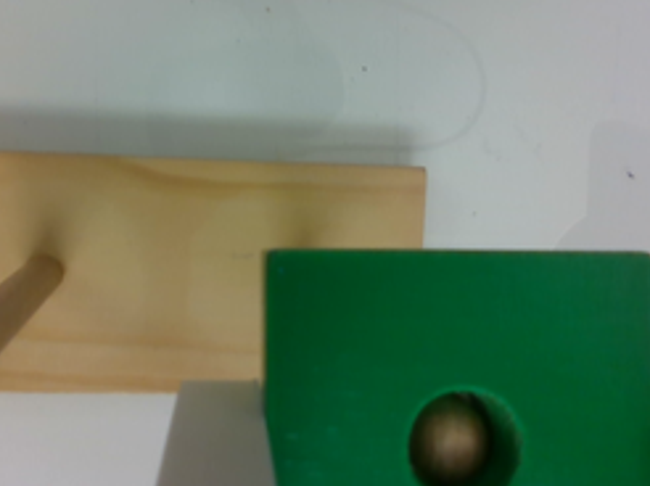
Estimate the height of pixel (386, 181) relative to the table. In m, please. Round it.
0.02
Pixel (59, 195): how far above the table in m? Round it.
0.02
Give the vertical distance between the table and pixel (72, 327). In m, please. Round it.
0.02
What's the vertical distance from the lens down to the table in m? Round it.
0.31
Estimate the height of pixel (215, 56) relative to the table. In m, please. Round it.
0.00
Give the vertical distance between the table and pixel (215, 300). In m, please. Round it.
0.02
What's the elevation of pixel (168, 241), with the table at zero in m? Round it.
0.02
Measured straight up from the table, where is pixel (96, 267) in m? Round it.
0.02
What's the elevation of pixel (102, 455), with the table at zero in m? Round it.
0.00
